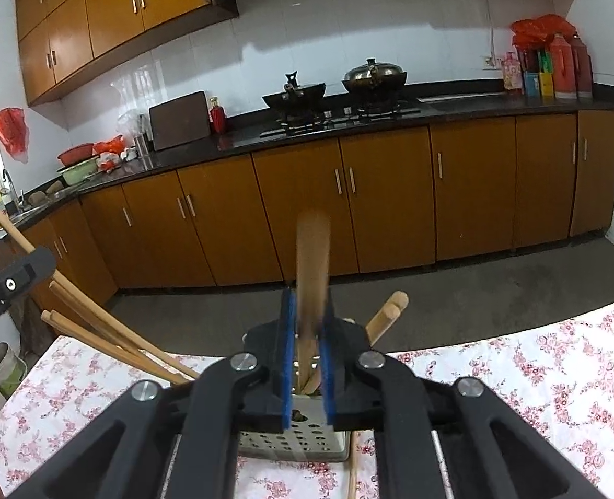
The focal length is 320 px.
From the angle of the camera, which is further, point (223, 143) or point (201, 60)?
point (201, 60)

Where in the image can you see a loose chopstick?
(350,497)

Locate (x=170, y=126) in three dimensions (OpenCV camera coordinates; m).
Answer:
(-0.871, -0.770, 1.804)

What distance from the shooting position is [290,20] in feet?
4.873

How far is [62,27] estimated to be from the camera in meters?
1.206

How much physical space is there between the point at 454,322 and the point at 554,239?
0.793 meters

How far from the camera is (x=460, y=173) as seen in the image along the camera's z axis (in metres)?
1.262

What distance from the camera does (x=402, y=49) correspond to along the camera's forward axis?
1.496m

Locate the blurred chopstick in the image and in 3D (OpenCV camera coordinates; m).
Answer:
(311, 267), at (0.001, 0.005, 0.098)

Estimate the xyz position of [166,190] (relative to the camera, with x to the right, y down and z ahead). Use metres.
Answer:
(-0.693, -0.279, 1.463)

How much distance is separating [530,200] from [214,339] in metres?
1.655

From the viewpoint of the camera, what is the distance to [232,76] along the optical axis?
66.17 inches

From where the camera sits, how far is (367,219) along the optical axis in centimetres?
142.7

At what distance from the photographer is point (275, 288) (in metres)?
1.735

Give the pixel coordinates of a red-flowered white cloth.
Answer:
(567,376)

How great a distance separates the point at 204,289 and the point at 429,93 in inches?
68.73

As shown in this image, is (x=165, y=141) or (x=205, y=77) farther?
(x=165, y=141)

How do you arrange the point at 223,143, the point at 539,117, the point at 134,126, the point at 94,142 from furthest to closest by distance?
the point at 94,142, the point at 134,126, the point at 223,143, the point at 539,117

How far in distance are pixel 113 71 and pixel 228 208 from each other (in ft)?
4.830

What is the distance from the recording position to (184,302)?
1.744 m
